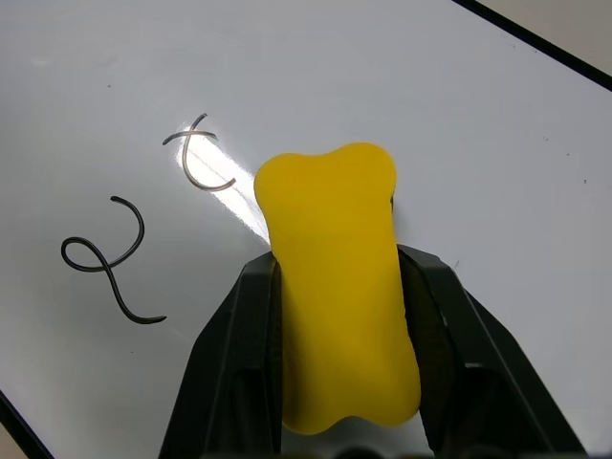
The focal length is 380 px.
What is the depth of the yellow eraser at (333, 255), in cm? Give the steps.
Physical size ≈ 6.1 cm
Edges: (322, 154), (352, 415)
Apparent size = √((352 − 322)² + (415 − 154)²) = 263 px
Depth = focal length × physical size ÷ apparent size = 380 × 6.1 ÷ 263 = 8.8 cm
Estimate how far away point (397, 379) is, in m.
0.077
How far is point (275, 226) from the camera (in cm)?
9.0
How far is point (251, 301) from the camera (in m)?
0.072
